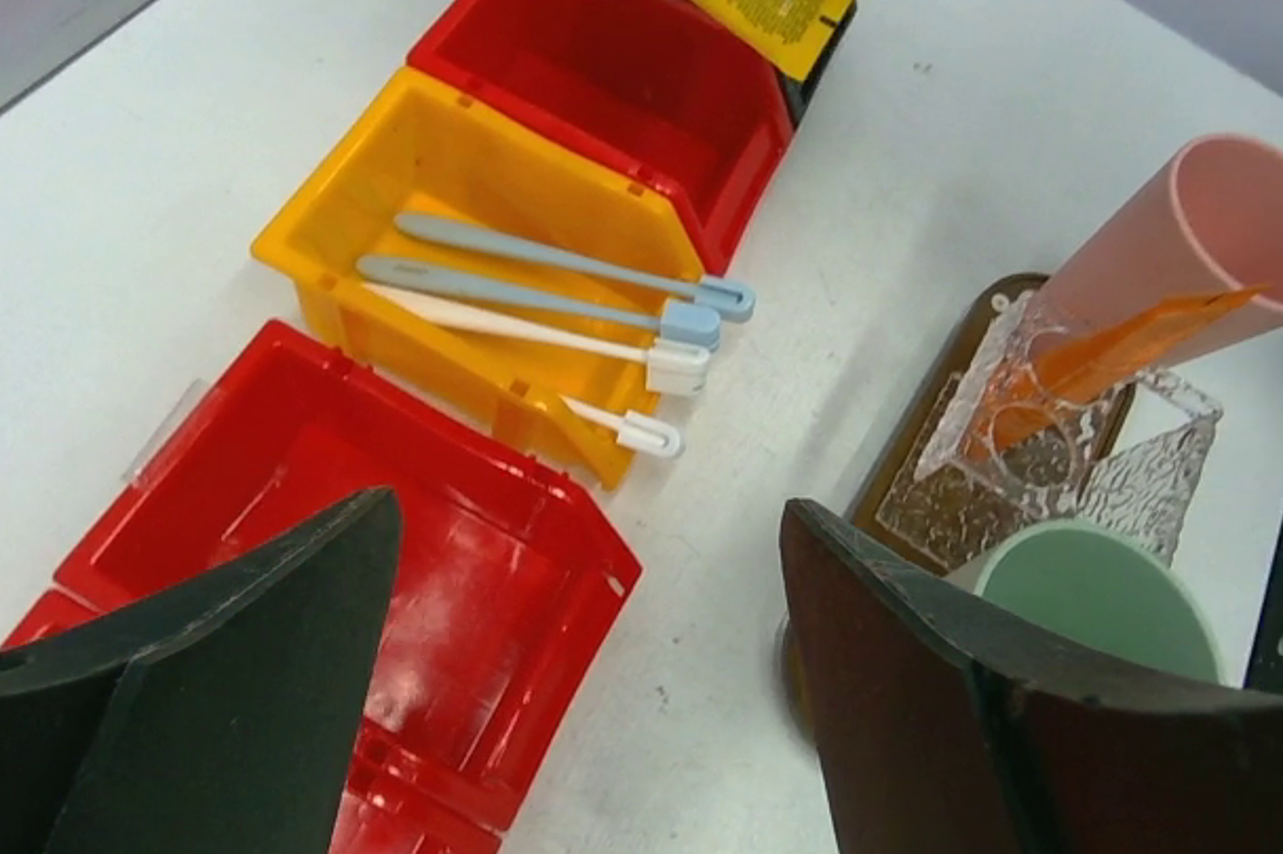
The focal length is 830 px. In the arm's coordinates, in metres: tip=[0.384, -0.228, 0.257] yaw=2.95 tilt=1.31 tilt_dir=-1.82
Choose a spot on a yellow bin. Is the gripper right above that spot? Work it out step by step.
Yellow bin: pixel (429, 150)
Spot straight below the gripper: (501, 670)
Error right in the picture ≈ -0.055 m
Error up in the picture ≈ 0.241 m
Picture right, in the arm's axes = (cos(yaw), sin(yaw)) = (cos(2.95), sin(2.95)) = (-0.982, 0.190)
Picture up, in the arm's axes = (-sin(yaw), cos(yaw)) = (-0.190, -0.982)
Move = error right · picture right + error up · picture up = -0.055 · (-0.982, 0.190) + 0.241 · (-0.190, -0.982) = (0.008, -0.247) m
Target = tip + move = (0.384, -0.228) + (0.008, -0.247) = (0.392, -0.475) m
Length of the move = √(0.008² + (-0.247)²) = 0.247 m
Lined up (within 0.02 m)? 0.247 ≥ 0.02, so no
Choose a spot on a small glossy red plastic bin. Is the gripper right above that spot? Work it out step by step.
Small glossy red plastic bin: pixel (560, 39)
Spot straight below the gripper: (501, 670)
Error right in the picture ≈ 0.008 m
Error up in the picture ≈ 0.346 m
Picture right, in the arm's axes = (cos(yaw), sin(yaw)) = (cos(2.95), sin(2.95)) = (-0.982, 0.190)
Picture up, in the arm's axes = (-sin(yaw), cos(yaw)) = (-0.190, -0.982)
Move = error right · picture right + error up · picture up = 0.008 · (-0.982, 0.190) + 0.346 · (-0.190, -0.982) = (-0.074, -0.338) m
Target = tip + move = (0.384, -0.228) + (-0.074, -0.338) = (0.310, -0.566) m
Length of the move = √((-0.074)² + (-0.338)²) = 0.346 m
Lined up (within 0.02 m)? 0.346 ≥ 0.02, so no
